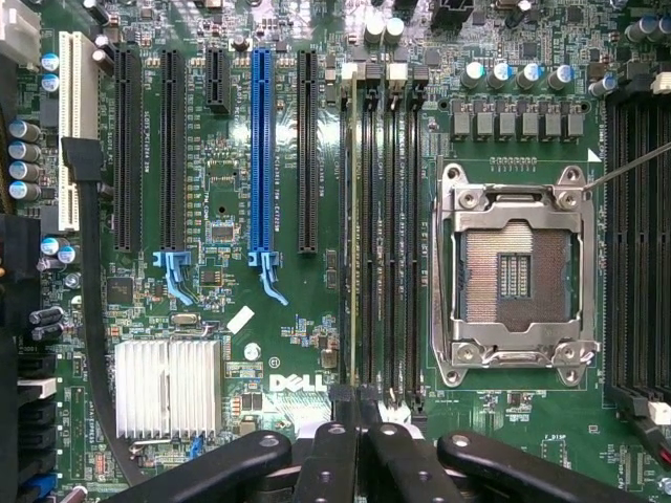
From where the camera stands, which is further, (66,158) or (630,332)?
(630,332)

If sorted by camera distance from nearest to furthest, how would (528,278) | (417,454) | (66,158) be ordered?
1. (417,454)
2. (66,158)
3. (528,278)

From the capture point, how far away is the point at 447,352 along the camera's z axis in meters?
0.19

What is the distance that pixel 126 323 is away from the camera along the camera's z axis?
0.624 feet

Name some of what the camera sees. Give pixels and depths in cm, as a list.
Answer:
- CPU socket (516, 276): 19.0 cm
- ram (354, 232): 18.6 cm

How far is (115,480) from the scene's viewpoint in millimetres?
191

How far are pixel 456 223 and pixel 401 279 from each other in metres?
0.04

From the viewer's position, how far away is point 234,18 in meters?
0.19

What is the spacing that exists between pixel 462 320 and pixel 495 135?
87 millimetres

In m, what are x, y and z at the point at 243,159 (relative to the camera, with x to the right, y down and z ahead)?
(-0.042, -0.045, 0.191)

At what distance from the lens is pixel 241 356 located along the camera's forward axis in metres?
0.19

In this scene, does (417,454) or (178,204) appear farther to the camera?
(178,204)

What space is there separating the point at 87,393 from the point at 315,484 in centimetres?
15.7

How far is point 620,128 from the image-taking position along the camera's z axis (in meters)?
0.19

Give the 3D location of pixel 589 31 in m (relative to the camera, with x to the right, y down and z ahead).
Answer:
(0.120, -0.106, 0.192)

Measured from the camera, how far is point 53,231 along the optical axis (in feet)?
0.61

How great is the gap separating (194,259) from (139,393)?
6.3 cm

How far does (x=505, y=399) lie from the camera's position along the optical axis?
7.56 inches
